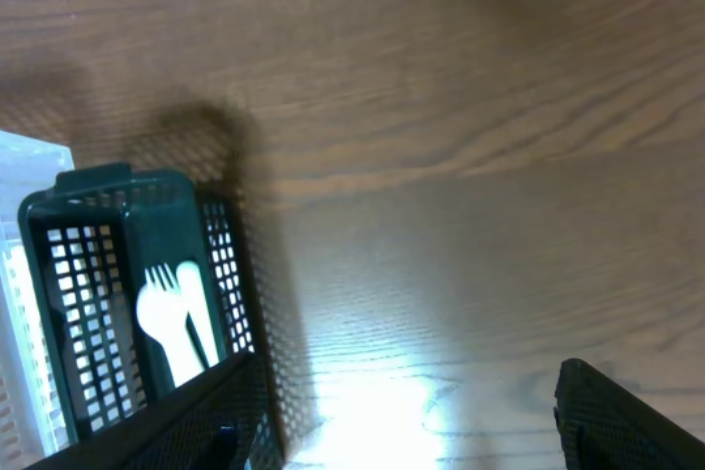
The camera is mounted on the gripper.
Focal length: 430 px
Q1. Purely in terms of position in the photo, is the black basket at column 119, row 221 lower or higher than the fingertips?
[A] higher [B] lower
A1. [A] higher

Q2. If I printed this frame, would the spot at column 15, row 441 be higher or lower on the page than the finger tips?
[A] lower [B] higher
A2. [A] lower

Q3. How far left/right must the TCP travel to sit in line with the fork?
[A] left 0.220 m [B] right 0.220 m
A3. [A] left 0.220 m

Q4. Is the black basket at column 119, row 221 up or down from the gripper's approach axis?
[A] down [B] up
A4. [A] down

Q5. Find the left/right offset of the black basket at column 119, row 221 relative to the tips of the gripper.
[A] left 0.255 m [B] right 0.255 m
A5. [A] left 0.255 m

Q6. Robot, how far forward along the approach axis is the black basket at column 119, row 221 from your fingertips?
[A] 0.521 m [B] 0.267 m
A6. [B] 0.267 m

